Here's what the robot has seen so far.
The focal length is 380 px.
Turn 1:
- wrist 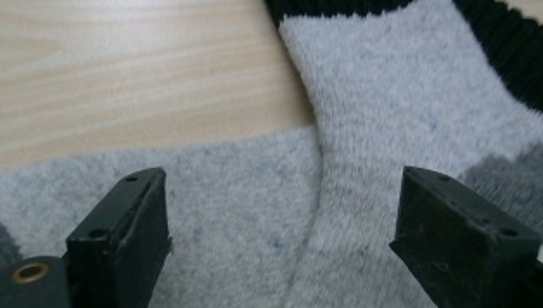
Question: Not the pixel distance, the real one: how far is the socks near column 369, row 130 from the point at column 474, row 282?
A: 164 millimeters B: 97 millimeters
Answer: B

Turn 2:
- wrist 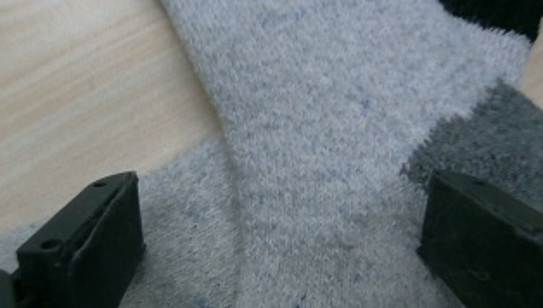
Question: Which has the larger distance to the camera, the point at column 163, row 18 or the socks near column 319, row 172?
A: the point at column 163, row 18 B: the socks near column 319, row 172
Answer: A

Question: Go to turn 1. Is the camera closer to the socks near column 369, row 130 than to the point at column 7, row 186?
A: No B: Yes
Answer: A

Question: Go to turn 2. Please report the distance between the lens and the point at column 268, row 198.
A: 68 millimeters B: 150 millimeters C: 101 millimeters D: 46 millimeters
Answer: C

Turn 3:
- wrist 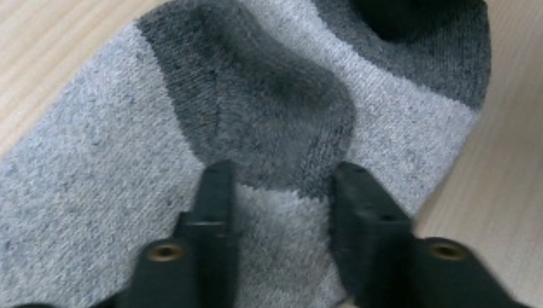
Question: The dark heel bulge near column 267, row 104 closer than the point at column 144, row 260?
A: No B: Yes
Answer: A

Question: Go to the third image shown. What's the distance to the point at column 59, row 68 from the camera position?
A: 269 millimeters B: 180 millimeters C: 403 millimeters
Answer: B

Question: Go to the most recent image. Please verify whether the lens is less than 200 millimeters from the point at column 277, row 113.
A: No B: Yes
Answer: B

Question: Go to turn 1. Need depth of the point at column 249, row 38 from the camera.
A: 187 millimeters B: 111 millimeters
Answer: A

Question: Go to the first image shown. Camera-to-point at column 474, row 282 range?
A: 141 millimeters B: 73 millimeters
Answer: B

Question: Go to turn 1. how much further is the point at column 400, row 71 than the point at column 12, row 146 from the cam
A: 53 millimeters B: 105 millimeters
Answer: A

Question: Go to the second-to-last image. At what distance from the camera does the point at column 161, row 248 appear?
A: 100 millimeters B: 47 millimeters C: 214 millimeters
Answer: A

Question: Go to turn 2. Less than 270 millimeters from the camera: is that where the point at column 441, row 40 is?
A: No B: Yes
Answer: B

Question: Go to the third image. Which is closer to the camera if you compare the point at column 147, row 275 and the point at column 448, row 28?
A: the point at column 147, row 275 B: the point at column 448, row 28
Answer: A

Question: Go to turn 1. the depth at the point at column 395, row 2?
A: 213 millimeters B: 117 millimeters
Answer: A

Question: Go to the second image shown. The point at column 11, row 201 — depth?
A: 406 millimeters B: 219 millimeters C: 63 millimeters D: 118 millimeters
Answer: D

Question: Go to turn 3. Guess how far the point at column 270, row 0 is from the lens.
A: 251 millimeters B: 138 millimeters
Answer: B

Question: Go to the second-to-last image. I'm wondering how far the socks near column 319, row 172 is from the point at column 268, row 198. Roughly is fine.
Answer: 15 millimeters.

